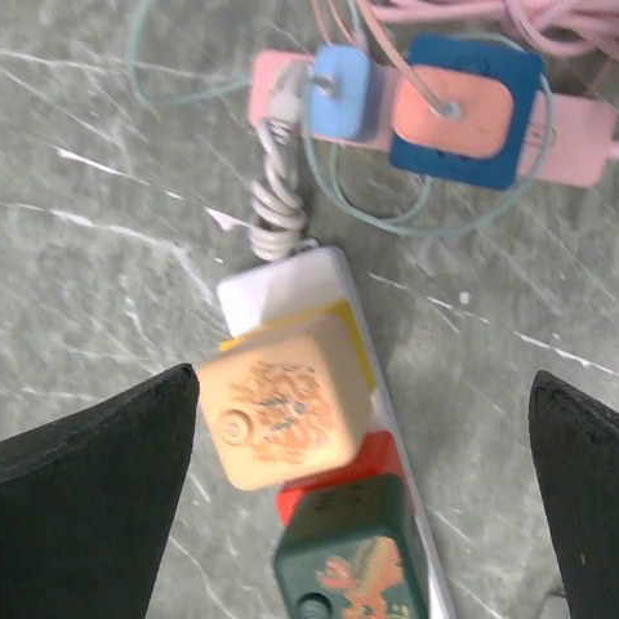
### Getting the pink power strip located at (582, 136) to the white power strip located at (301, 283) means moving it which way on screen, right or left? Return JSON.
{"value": "left"}

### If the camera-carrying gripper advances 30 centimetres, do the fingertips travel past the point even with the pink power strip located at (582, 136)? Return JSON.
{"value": true}

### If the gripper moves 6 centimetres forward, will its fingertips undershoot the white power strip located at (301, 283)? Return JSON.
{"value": true}

